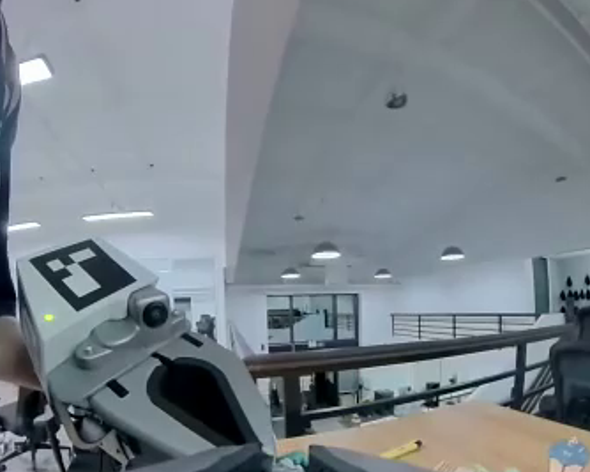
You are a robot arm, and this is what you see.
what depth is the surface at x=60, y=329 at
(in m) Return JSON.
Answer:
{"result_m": 0.11}
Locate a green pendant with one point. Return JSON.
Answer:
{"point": null}
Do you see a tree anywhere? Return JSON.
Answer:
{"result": false}
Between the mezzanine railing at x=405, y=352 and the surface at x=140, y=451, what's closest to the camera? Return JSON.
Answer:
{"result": "surface at x=140, y=451"}
